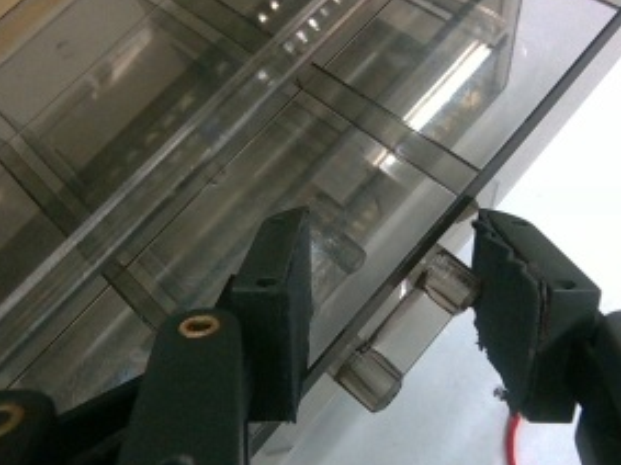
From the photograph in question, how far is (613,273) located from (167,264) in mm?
155

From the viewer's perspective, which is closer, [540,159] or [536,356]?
[536,356]

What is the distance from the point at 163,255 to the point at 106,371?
27mm

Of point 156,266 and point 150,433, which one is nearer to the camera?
point 150,433

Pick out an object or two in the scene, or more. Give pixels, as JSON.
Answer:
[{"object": "clear handle", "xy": [411, 325]}]

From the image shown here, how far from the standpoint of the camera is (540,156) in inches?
7.46

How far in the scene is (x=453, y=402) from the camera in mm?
165

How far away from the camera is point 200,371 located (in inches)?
2.46

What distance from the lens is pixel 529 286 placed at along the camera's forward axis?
0.071m

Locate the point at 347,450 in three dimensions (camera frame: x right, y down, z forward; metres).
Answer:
(0.013, 0.078, 0.168)

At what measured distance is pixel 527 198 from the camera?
18.4 cm

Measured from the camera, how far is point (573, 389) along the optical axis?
70mm

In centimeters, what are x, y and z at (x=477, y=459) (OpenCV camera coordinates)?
(5.7, 7.7, 15.7)

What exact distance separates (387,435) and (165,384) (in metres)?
0.127

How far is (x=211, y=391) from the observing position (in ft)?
0.195

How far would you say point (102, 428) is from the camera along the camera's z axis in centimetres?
7.0

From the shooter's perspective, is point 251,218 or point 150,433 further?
point 251,218

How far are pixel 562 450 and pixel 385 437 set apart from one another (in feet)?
0.195
